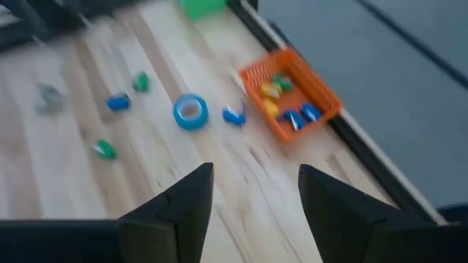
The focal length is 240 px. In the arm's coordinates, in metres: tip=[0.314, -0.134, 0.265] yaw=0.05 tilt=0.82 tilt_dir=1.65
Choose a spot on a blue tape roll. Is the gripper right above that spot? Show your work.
Blue tape roll: pixel (191, 109)
Spot straight below the gripper: (245, 227)
Offset right in the picture ≈ -0.100 m
Offset up in the picture ≈ 0.205 m
Picture right, in the arm's axes = (cos(yaw), sin(yaw)) = (cos(0.05), sin(0.05)) = (0.999, 0.050)
Picture up, in the arm's axes = (-sin(yaw), cos(yaw)) = (-0.050, 0.999)
Move = offset right × picture right + offset up × picture up = -0.100 × (0.999, 0.050) + 0.205 × (-0.050, 0.999) = (-0.110, 0.200) m
Goal = tip + move = (0.314, -0.134) + (-0.110, 0.200) = (0.204, 0.066) m
Distance to move = √((-0.110)² + 0.200²) = 0.228 m
Lined up (within 0.02 m)? 0.228 ≥ 0.02, so no
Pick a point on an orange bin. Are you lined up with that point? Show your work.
Orange bin: pixel (283, 62)
Spot straight below the gripper: (245, 227)
Offset right in the picture ≈ 0.074 m
Offset up in the picture ≈ 0.286 m
Picture right, in the arm's axes = (cos(yaw), sin(yaw)) = (cos(0.05), sin(0.05)) = (0.999, 0.050)
Picture up, in the arm's axes = (-sin(yaw), cos(yaw)) = (-0.050, 0.999)
Move = offset right × picture right + offset up × picture up = 0.074 × (0.999, 0.050) + 0.286 × (-0.050, 0.999) = (0.060, 0.289) m
Goal = tip + move = (0.314, -0.134) + (0.060, 0.289) = (0.374, 0.155) m
Distance to move = √(0.060² + 0.289²) = 0.295 m
Lined up (within 0.02 m)? 0.295 ≥ 0.02, so no
